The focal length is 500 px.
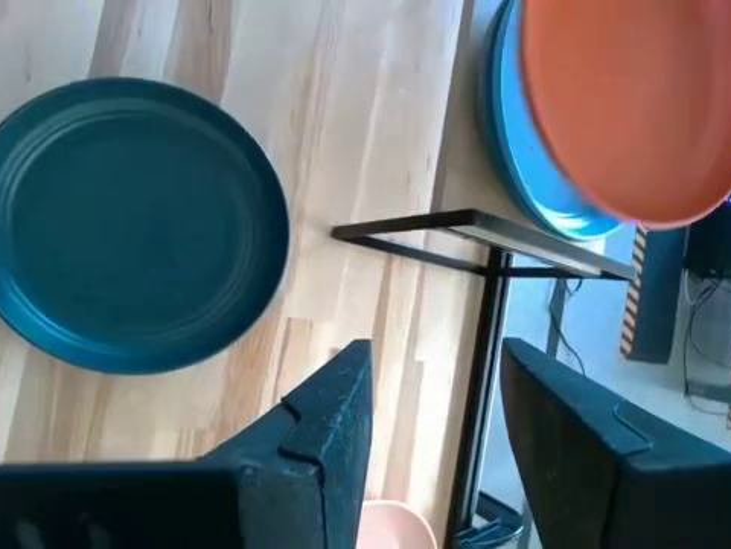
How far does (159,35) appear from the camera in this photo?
0.367 m

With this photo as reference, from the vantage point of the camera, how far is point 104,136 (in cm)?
33.9

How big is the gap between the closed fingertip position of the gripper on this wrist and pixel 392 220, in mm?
265

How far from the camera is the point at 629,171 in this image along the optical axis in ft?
0.963

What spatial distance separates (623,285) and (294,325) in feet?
7.472

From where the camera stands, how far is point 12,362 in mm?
328

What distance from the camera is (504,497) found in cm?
59.8

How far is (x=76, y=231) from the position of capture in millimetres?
334

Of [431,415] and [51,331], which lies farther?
[431,415]

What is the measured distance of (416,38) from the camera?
494 millimetres

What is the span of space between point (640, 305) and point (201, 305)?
2.521m

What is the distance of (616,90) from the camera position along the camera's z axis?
29.9 centimetres

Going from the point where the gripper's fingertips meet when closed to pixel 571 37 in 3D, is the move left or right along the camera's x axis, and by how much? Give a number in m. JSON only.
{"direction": "right", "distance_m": 0.109}

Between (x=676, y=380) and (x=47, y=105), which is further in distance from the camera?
(x=676, y=380)

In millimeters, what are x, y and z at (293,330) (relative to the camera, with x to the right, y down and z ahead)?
(-62, 48, 433)

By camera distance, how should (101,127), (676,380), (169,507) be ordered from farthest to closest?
(676,380) → (101,127) → (169,507)

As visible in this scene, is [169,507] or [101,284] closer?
[169,507]

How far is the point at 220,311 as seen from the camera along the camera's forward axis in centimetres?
38.1

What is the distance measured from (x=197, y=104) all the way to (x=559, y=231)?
271 millimetres

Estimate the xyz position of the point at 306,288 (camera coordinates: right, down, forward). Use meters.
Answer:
(-0.051, 0.013, 0.439)

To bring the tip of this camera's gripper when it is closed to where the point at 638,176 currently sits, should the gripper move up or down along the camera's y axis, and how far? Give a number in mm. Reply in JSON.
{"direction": "up", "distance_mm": 80}

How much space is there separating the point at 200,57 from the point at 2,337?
238 millimetres

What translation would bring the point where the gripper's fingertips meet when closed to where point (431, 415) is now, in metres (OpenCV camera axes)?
(0.054, 0.132, 0.415)

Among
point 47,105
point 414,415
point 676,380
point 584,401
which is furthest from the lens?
point 676,380

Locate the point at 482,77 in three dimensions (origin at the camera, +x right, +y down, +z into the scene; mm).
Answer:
(74, -125, 308)

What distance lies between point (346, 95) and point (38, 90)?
0.234 metres

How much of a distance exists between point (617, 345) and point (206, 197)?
235.5cm
